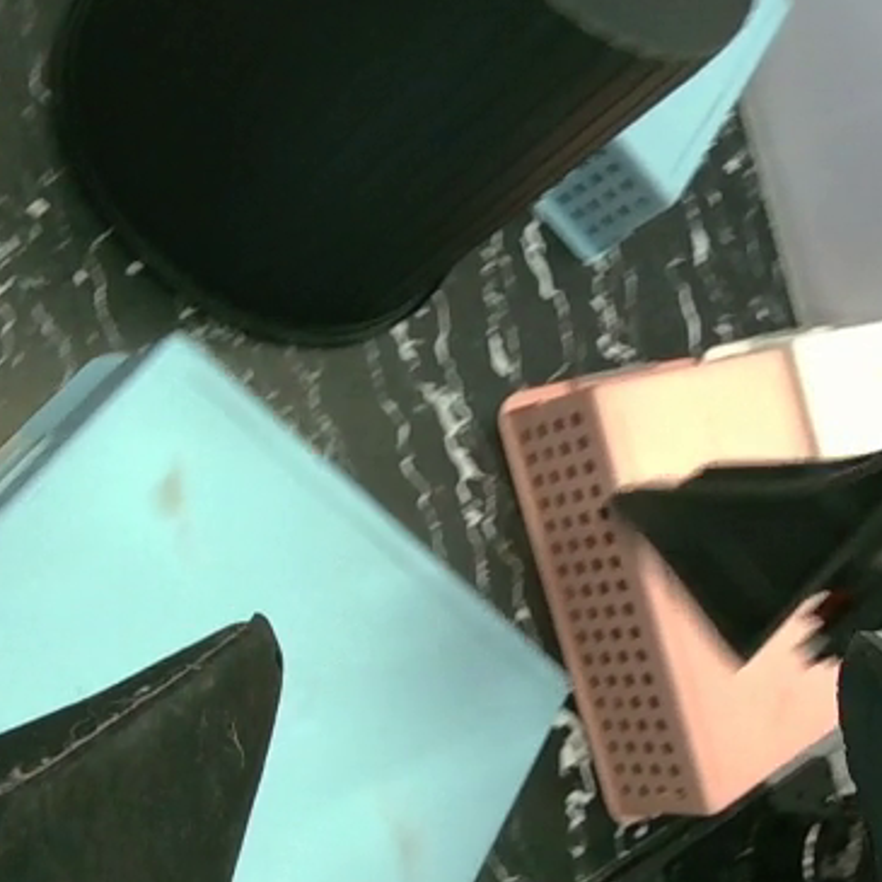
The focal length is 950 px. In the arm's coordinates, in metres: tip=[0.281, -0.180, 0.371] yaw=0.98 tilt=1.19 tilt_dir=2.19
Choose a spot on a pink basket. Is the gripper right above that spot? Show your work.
Pink basket: pixel (692, 728)
Going straight down, the gripper lands at: (34, 671)
Error right in the picture ≈ 0.333 m
Error up in the picture ≈ -0.028 m
Picture right, in the arm's axes = (cos(yaw), sin(yaw)) = (cos(0.98), sin(0.98)) = (0.557, 0.830)
Picture up, in the arm's axes = (-sin(yaw), cos(yaw)) = (-0.830, 0.557)
Move = error right · picture right + error up · picture up = 0.333 · (0.557, 0.830) + (-0.028) · (-0.830, 0.557) = (0.209, 0.261) m
New position = tip + move = (0.281, -0.180) + (0.209, 0.261) = (0.490, 0.081) m
Distance to move = √(0.209² + 0.261²) = 0.334 m
Lined up (within 0.02 m)? 0.334 ≥ 0.02, so no
